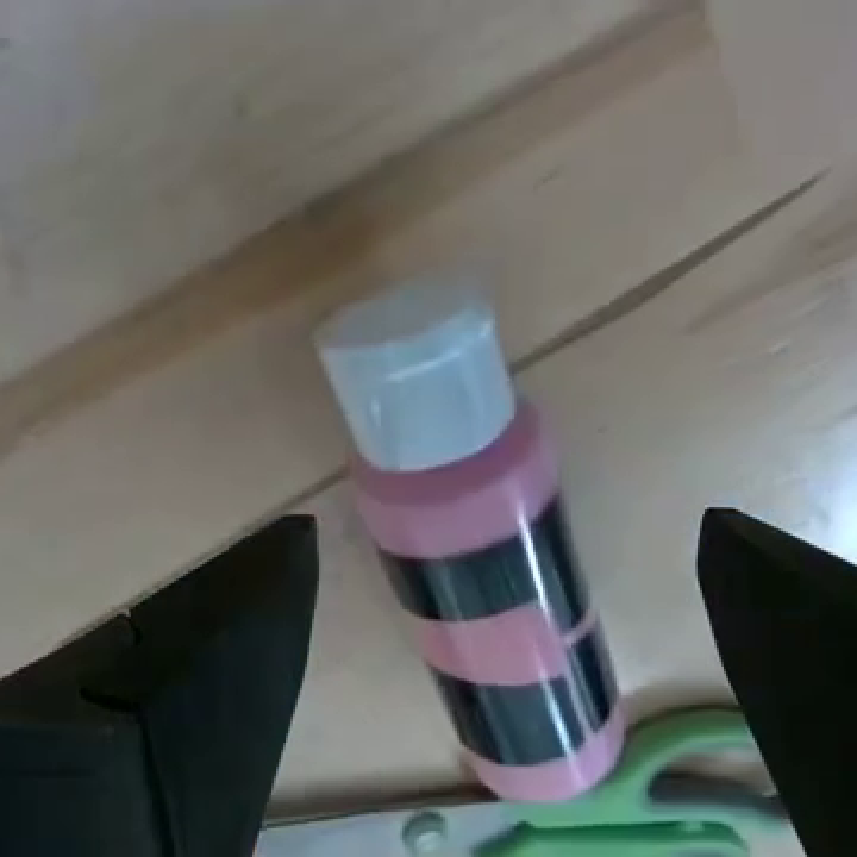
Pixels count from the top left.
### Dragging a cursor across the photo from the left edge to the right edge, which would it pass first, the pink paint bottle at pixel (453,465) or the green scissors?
The pink paint bottle

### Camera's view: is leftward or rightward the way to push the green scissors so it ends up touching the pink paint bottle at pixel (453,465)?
Leftward

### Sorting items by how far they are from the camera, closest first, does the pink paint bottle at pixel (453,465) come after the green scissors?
No

